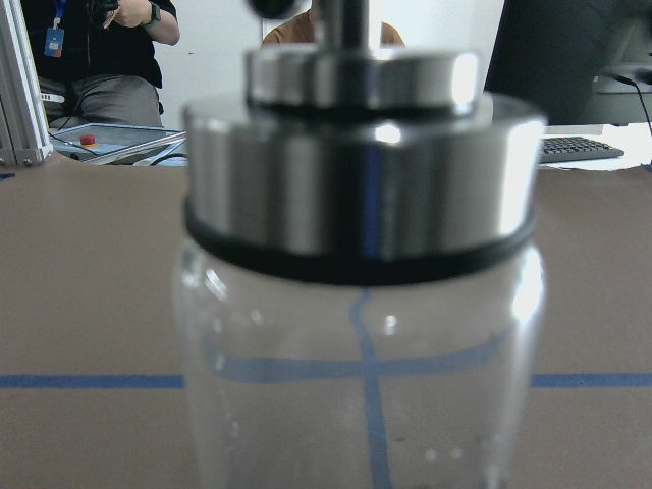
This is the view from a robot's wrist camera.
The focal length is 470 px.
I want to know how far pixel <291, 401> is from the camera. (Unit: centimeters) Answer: 23.2
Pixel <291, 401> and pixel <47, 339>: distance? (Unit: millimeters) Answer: 160
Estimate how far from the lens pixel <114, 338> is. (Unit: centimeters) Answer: 28.5
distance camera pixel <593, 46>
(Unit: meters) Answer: 0.680
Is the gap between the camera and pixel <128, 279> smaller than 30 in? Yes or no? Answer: yes
